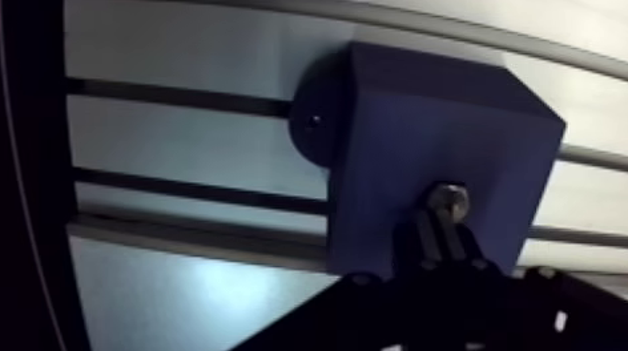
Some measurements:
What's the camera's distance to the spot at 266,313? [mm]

278 millimetres.

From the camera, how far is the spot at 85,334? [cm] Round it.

31 centimetres.

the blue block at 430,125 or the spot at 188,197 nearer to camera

The blue block at 430,125.

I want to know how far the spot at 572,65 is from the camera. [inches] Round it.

9 inches.

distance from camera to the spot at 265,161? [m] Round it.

0.25 metres.

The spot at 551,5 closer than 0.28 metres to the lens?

Yes.

